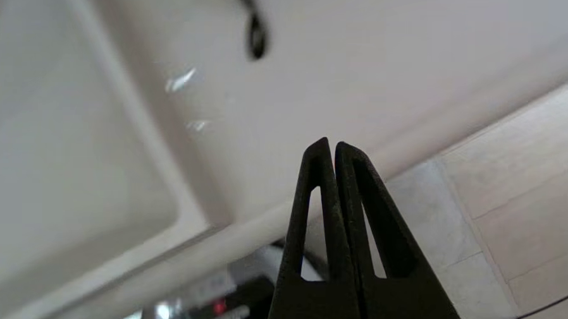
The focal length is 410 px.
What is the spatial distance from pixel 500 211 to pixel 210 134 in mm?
1107

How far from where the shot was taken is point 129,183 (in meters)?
0.424

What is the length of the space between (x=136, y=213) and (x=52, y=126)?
0.463 ft

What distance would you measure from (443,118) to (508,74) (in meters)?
0.067

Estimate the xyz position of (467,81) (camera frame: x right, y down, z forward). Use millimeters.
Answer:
(161, -69, 349)

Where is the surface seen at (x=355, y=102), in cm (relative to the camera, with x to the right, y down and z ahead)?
(6.4, -5.1, 36.2)

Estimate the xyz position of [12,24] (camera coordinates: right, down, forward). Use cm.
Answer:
(-29.2, -14.5, 45.7)

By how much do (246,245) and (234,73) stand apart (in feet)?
0.520

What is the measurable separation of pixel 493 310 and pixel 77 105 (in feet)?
4.062

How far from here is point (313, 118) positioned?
1.207 feet

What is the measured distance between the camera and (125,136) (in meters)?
0.428

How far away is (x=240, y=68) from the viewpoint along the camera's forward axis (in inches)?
15.00

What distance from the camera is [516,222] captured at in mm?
1187

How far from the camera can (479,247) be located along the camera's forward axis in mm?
1202

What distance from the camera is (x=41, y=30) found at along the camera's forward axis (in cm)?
45.2

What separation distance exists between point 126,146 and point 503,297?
1.198m

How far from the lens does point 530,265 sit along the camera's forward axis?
3.841 ft

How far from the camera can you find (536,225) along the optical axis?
1175 millimetres
